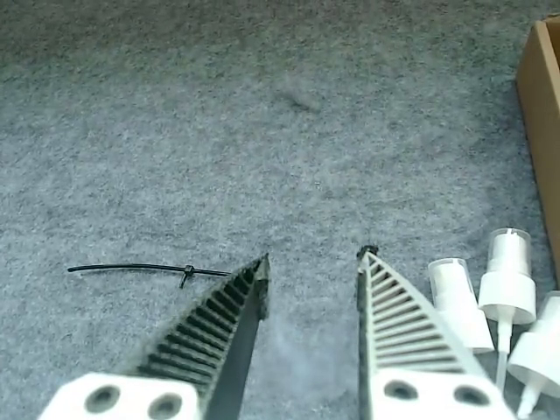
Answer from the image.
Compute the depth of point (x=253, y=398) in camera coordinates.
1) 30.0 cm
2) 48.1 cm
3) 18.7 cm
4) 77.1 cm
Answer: 3) 18.7 cm
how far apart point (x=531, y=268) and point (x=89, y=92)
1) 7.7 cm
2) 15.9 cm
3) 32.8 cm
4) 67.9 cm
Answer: 3) 32.8 cm
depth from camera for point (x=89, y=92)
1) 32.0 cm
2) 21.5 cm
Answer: 1) 32.0 cm
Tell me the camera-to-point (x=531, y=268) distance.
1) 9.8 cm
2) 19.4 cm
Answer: 2) 19.4 cm
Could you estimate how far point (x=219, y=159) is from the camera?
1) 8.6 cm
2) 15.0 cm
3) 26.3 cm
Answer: 3) 26.3 cm
